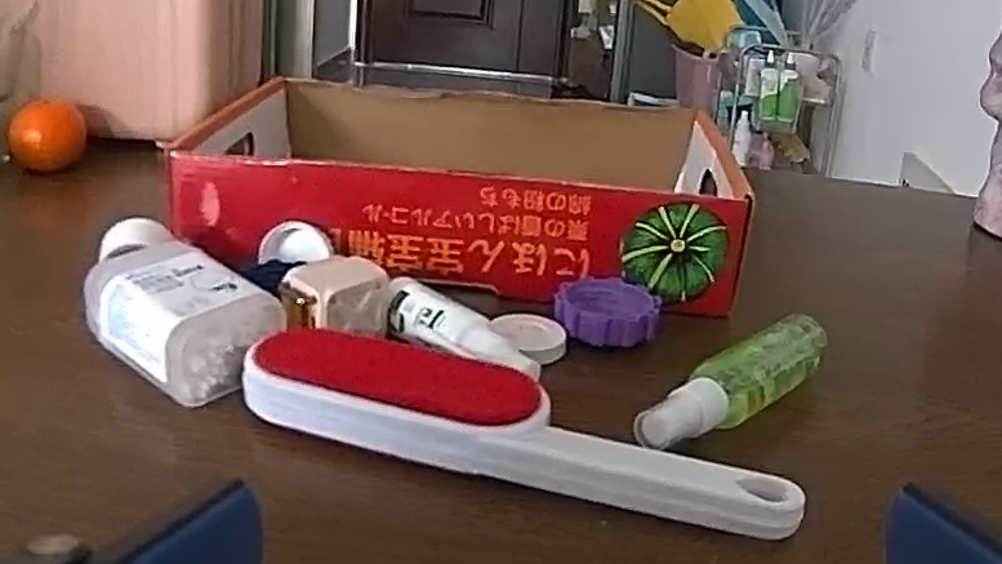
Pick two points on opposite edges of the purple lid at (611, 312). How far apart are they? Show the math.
Real size ~ 5.4 cm
Edge pixels: (553, 312), (659, 312)
Size in the image = 659 - 553 = 106 px
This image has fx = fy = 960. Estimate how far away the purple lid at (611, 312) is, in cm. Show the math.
Depth = focal length * real size / size in the image = 960 * 5.4 / 106 = 48.9 cm
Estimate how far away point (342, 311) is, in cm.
44.6
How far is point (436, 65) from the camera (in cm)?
514.9
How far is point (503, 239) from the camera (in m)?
0.53
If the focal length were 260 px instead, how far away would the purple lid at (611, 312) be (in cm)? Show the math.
Depth = focal length * real size / size in the image = 260 * 5.4 / 106 = 13.2 cm
